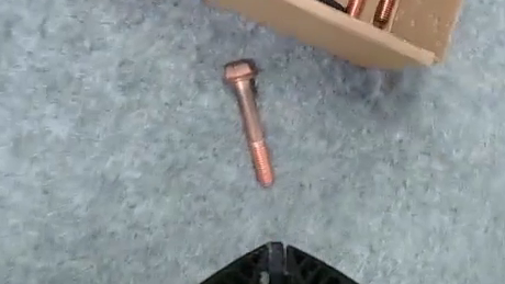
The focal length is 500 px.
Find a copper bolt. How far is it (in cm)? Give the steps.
Pixel: (239, 72)
Edge pixels: (238, 60), (258, 181)
Apparent size = sqrt((258 - 238)**2 + (181 - 60)**2) = 123 px
True size ~ 7.4 cm
Distance from the camera = focal length * true size / apparent size = 500 * 7.4 / 123 = 30.1 cm
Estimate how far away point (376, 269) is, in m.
0.36
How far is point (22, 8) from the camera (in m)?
0.25
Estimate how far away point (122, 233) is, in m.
0.28
